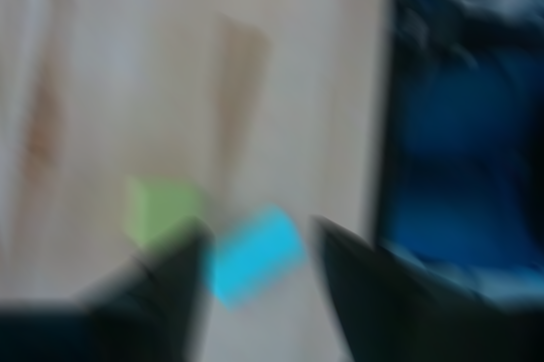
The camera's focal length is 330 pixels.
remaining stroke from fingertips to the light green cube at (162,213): 7 cm
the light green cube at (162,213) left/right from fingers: left 5 cm
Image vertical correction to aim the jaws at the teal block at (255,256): down
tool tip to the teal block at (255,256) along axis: 7 cm
